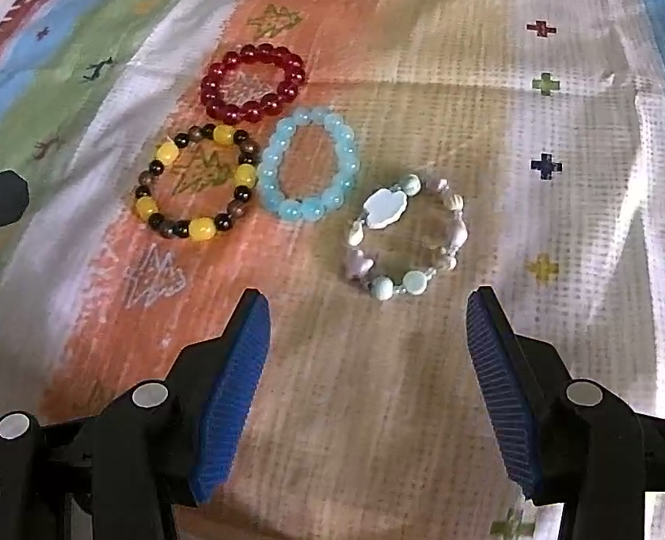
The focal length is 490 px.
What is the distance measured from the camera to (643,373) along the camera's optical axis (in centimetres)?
17.2

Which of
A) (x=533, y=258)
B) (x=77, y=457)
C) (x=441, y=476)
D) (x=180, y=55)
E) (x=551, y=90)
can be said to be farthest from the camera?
(x=180, y=55)

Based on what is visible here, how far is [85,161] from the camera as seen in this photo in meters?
0.292

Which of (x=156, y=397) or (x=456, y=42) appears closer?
(x=156, y=397)

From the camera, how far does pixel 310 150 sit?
0.263 m

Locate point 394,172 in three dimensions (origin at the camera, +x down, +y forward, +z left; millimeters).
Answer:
(-50, 246, -32)

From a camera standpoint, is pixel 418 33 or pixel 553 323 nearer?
pixel 553 323

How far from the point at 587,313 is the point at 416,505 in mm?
110

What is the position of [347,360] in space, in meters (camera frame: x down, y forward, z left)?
(0.040, 0.211, -0.006)

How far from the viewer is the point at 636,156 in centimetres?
21.5

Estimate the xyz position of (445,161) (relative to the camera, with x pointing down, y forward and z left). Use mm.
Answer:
(-55, 242, -58)

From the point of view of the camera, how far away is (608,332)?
0.187m

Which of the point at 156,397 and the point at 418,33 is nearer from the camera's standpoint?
the point at 156,397

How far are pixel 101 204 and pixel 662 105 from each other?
33.9 cm

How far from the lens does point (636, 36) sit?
0.250 metres

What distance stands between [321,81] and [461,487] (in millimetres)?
237

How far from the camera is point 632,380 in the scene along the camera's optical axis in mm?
172

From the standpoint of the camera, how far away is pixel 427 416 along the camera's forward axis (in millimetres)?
192

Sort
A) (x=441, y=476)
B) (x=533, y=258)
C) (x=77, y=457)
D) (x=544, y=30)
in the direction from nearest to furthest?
1. (x=77, y=457)
2. (x=441, y=476)
3. (x=533, y=258)
4. (x=544, y=30)

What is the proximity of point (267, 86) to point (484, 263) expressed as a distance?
0.177 meters

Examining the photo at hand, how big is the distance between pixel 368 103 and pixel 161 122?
0.137 m

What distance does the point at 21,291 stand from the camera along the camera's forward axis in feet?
0.826

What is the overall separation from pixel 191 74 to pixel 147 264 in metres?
0.147
